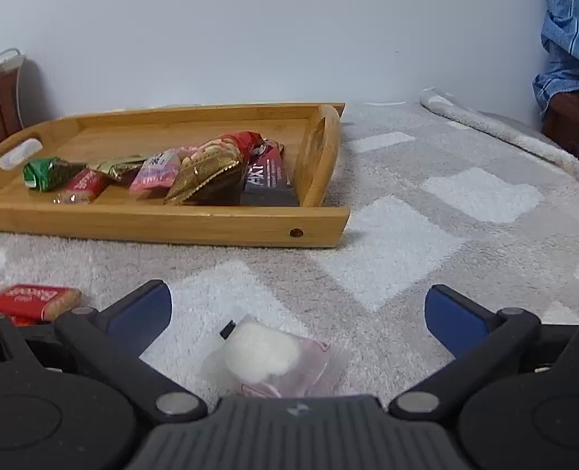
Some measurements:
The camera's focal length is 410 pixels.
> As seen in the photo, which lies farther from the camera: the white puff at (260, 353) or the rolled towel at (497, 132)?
the rolled towel
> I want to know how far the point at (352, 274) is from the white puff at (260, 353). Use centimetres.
approx. 8.6 centimeters
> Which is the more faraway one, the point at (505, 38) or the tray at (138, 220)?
the point at (505, 38)
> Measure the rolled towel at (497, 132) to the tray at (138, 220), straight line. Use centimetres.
approx. 40.9 centimeters
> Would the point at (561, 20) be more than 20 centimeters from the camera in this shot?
yes
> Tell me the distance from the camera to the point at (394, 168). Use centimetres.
approx. 35.8 centimeters
